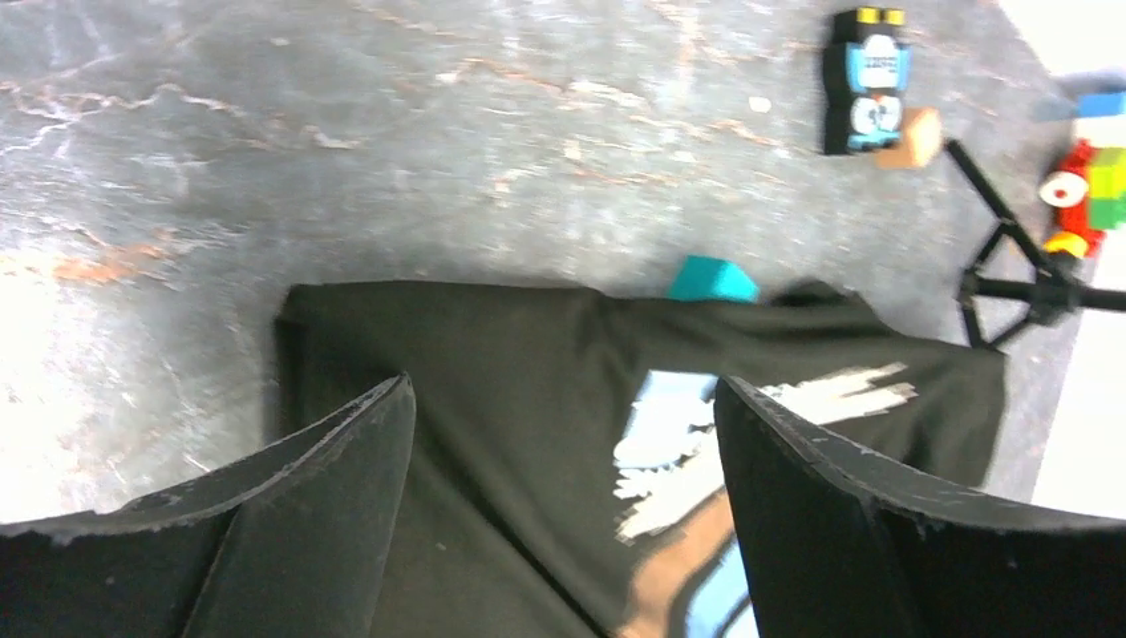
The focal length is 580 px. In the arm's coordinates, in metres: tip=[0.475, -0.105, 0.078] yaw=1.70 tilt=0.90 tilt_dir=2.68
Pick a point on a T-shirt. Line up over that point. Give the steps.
T-shirt: pixel (564, 538)
Going straight down, the gripper lands at: (477, 355)
Offset right in the image ≈ 0.038 m
Offset up in the image ≈ -0.082 m
Image right, in the arm's axes = (cos(yaw), sin(yaw)) = (cos(1.70), sin(1.70)) = (-0.129, 0.992)
Image up, in the arm's axes = (-sin(yaw), cos(yaw)) = (-0.992, -0.129)
Move = offset right * image right + offset up * image up = 0.038 * (-0.129, 0.992) + (-0.082) * (-0.992, -0.129) = (0.076, 0.048) m
Goal = tip + move = (0.475, -0.105) + (0.076, 0.048) = (0.551, -0.057) m
Distance to move = sqrt(0.076^2 + 0.048^2) = 0.090 m
Lined up already (within 0.02 m)? 0.090 >= 0.02, so no
